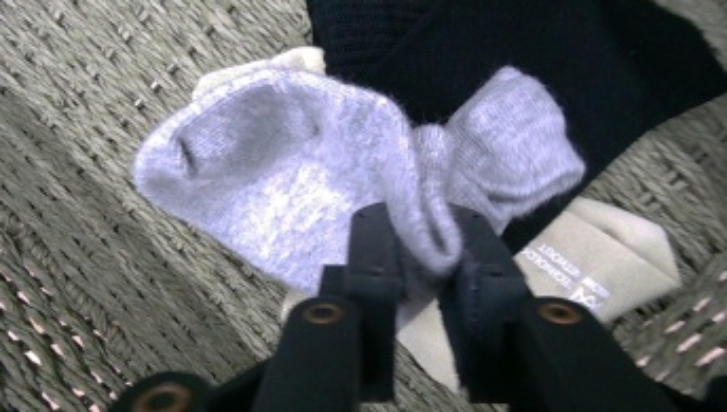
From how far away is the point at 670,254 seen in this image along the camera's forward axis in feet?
0.492

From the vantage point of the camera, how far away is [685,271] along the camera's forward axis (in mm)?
157

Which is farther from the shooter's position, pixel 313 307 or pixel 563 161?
pixel 563 161

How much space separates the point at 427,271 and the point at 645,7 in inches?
4.75

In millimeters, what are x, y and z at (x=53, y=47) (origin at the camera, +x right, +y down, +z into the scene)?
(-121, -62, 182)

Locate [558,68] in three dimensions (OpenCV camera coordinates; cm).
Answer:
(6.1, -4.2, 14.1)

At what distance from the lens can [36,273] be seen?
0.600 ft

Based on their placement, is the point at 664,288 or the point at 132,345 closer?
the point at 664,288

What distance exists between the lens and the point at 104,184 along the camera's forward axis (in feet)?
0.606

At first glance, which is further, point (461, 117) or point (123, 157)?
point (123, 157)

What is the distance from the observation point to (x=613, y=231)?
149 millimetres

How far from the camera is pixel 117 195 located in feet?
0.606

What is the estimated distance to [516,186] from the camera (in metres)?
0.105

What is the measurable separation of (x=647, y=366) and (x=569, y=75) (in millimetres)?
94

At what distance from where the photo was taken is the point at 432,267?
0.293ft

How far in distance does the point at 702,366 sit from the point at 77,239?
22.1 cm

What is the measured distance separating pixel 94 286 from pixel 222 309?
5.6 centimetres

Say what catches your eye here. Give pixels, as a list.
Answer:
- grey sock (284, 186)
